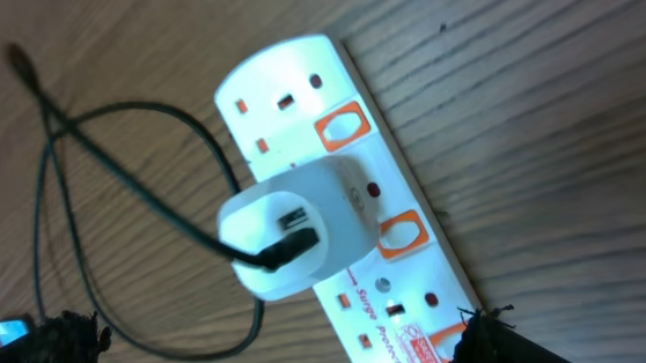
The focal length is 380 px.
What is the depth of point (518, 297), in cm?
17.0
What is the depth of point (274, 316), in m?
0.24
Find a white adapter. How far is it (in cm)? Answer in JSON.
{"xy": [312, 197], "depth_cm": 14.3}
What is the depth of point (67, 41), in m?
0.28
